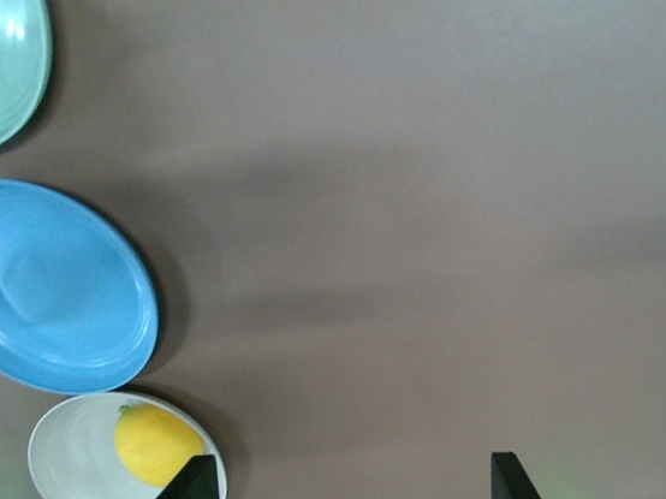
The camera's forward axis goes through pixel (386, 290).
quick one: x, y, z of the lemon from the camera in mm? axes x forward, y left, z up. (415, 207, -138)
